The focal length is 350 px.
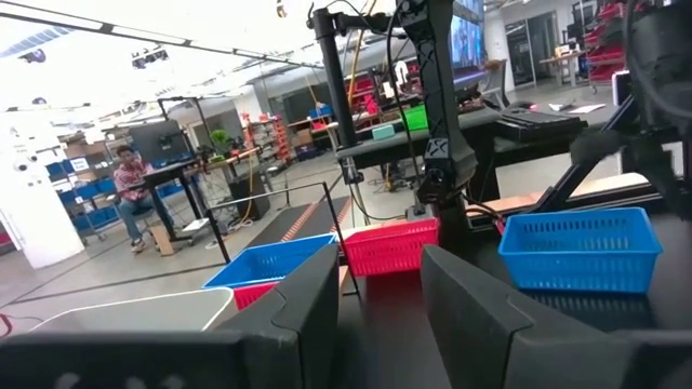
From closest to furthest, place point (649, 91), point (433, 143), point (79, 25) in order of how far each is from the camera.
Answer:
point (649, 91) < point (433, 143) < point (79, 25)

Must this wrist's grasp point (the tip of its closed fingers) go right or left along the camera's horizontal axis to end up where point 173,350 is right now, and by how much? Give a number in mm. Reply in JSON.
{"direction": "left", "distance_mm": 28}

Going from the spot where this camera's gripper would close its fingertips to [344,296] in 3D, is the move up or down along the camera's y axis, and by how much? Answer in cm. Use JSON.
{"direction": "down", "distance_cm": 13.2}

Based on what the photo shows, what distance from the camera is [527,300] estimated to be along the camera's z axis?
6.9 centimetres

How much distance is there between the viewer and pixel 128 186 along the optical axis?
3.468 meters

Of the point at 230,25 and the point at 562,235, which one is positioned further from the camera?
the point at 230,25

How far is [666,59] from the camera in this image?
0.329m

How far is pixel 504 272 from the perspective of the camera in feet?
1.534

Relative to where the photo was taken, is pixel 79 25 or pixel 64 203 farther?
pixel 64 203

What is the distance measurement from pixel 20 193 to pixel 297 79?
321.6 centimetres

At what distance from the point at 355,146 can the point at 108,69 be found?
13.174ft

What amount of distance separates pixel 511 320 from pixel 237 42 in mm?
4474

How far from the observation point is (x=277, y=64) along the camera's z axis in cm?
418.2

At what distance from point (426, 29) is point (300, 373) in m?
0.526

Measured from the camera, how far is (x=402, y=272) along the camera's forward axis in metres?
0.550

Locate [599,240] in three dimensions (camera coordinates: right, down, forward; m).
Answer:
(0.325, 0.056, 0.450)

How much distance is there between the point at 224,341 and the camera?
3.5 centimetres

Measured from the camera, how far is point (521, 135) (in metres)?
0.879

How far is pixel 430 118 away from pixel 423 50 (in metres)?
0.100

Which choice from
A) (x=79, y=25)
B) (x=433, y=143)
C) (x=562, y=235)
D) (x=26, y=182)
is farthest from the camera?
(x=26, y=182)

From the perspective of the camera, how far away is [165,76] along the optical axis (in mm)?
3977

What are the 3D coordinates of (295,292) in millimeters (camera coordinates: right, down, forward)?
(-11, 20, 72)

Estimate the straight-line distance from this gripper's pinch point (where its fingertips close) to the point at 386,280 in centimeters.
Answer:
45.0

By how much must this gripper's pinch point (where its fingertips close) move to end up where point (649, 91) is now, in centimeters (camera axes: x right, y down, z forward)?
(28.2, -12.3, 22.7)

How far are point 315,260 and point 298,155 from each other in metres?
4.327

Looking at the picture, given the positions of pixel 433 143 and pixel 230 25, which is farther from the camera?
pixel 230 25

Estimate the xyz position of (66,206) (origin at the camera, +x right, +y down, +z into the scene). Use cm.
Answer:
(-316.7, 10.5, 388.0)
